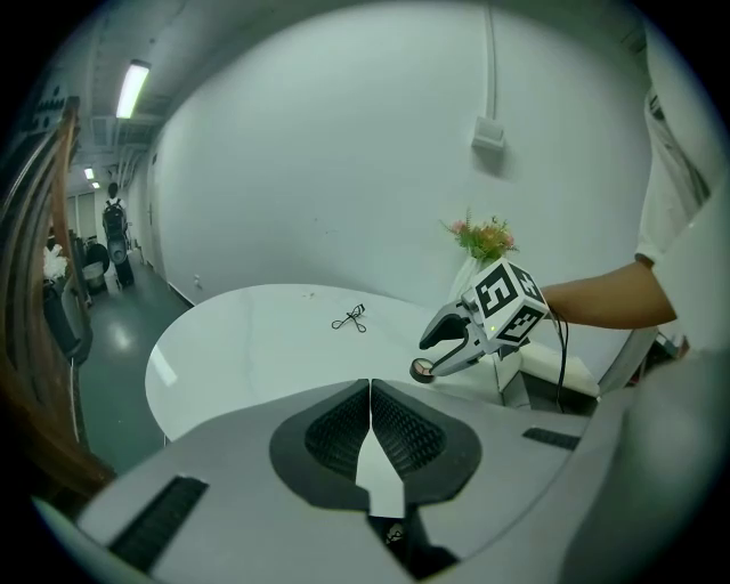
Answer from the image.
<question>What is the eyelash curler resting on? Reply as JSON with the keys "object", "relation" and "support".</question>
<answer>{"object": "eyelash curler", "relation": "on", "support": "white table"}</answer>
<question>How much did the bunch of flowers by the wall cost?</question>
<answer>The photo can't show what the flowers cost, so I can't tell.</answer>
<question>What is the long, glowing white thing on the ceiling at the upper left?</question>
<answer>It is a ceiling light.</answer>
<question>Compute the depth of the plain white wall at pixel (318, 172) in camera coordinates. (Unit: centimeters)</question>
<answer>54.4 centimeters.</answer>
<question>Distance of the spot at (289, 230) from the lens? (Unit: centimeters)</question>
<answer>66.2 centimeters.</answer>
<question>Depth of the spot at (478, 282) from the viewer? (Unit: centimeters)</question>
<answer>21.0 centimeters.</answer>
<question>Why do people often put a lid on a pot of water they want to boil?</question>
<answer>A lid keeps heat and steam in, so the water boils faster.</answer>
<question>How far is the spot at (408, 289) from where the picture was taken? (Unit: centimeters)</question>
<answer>58.3 centimeters.</answer>
